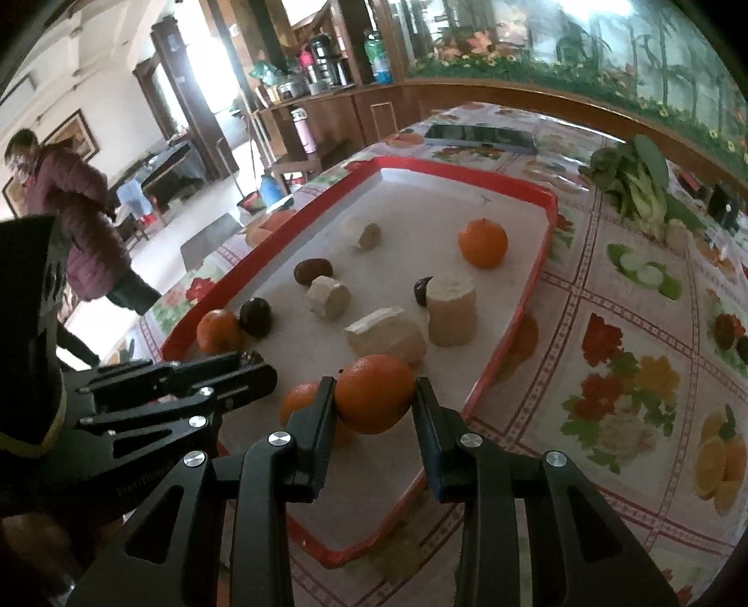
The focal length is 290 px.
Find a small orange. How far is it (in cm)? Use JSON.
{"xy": [481, 241], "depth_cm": 17.8}
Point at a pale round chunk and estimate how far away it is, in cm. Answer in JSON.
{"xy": [450, 293], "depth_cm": 14.5}
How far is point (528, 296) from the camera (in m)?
0.140
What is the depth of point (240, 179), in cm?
265.0
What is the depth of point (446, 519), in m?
0.108
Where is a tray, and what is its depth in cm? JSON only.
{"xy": [419, 203], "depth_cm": 26.0}
